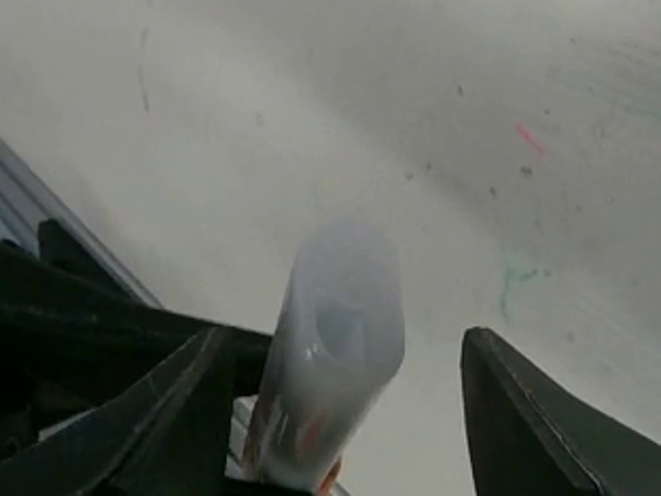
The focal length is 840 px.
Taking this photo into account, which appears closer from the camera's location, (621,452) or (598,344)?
(621,452)

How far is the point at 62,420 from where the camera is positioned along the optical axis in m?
0.196

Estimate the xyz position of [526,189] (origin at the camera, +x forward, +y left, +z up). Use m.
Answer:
(0.250, -0.059, 0.018)

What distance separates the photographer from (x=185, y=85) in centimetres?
38.4

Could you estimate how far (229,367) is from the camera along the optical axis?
14.3 centimetres

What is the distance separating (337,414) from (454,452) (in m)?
0.200

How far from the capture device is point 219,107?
0.368 m

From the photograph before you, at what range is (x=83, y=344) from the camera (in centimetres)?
15.8

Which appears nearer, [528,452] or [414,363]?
[528,452]

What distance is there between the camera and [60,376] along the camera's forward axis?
0.172 m

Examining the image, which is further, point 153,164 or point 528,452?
point 153,164

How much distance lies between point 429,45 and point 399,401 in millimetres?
142

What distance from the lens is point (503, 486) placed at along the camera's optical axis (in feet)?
0.366

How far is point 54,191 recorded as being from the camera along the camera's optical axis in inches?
21.68

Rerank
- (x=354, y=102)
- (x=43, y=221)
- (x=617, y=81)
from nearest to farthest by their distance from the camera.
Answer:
(x=617, y=81) → (x=354, y=102) → (x=43, y=221)

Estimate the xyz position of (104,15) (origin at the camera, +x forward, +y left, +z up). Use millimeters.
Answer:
(426, 117, 120)

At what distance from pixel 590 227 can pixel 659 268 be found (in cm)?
2.3

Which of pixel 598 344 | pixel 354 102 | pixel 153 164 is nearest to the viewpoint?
pixel 598 344

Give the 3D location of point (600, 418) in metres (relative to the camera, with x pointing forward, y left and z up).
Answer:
(0.100, -0.032, -0.020)

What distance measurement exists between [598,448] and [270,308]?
0.299 metres

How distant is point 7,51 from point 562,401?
0.522 metres

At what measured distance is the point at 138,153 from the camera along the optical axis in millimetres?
440

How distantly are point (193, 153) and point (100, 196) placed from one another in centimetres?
12.1
